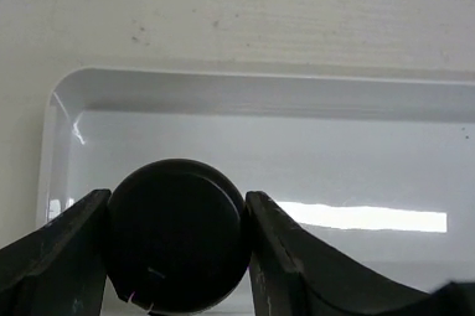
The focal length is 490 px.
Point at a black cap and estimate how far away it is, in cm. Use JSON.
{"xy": [177, 236], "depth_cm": 12.7}
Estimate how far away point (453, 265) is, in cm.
23.5
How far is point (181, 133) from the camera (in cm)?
24.4
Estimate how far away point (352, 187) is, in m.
0.242
